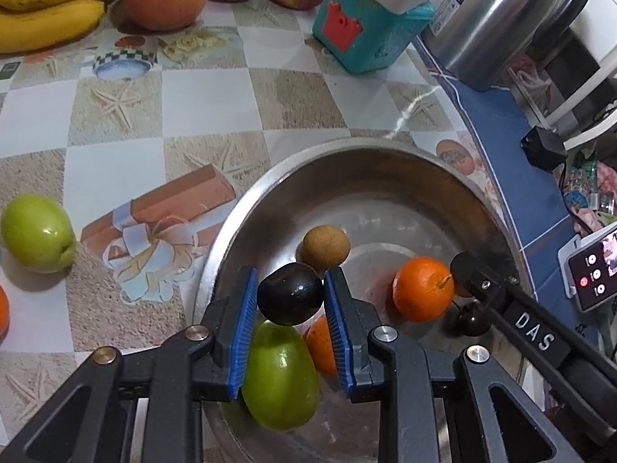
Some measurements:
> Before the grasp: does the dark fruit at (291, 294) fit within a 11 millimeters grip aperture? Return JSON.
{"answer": false}
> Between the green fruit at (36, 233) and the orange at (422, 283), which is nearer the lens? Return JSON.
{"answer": "green fruit"}
